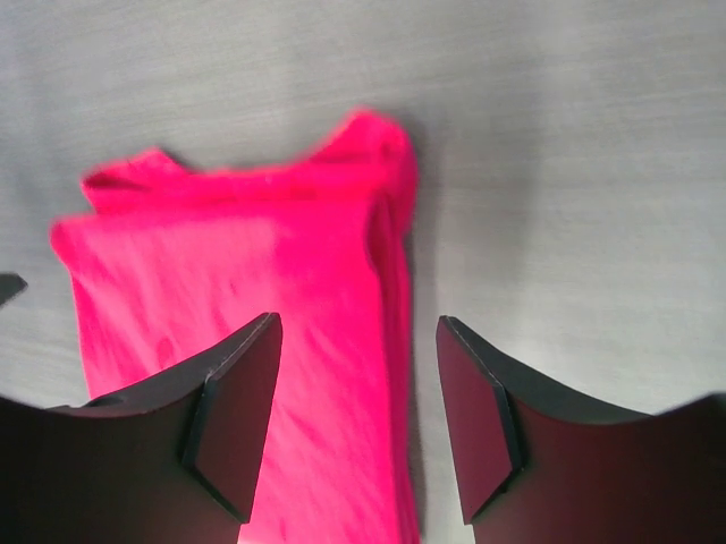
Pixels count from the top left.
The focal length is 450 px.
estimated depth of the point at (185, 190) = 24.2 cm
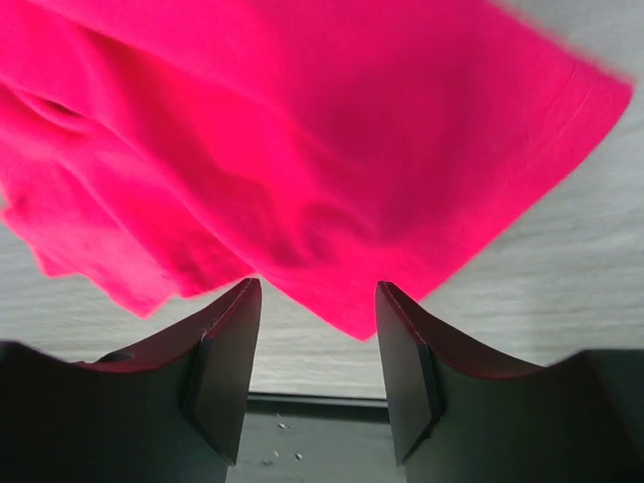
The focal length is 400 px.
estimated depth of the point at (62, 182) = 19.6 cm
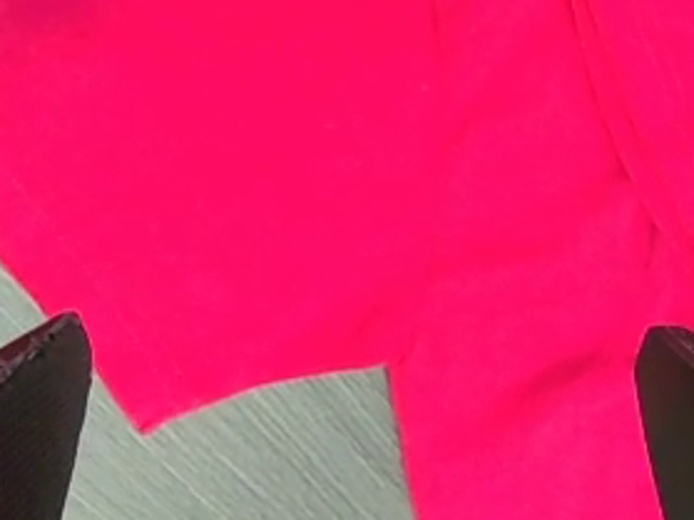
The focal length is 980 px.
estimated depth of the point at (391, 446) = 38.3 cm
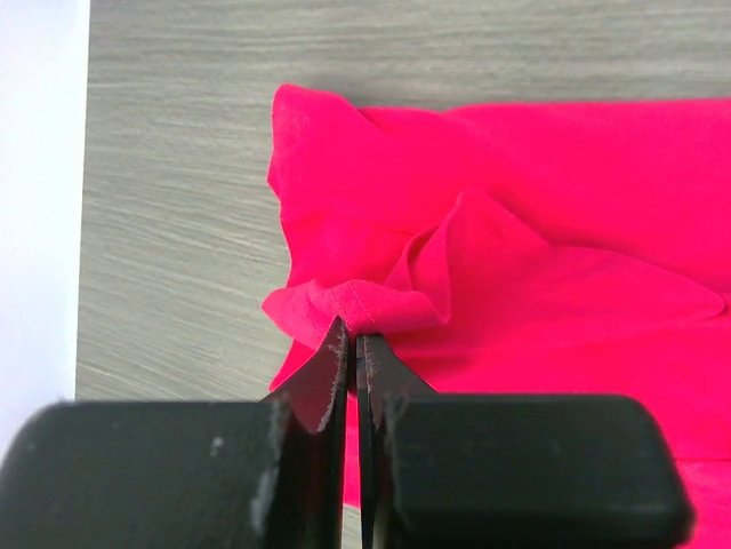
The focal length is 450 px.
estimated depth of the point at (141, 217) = 33.0 cm
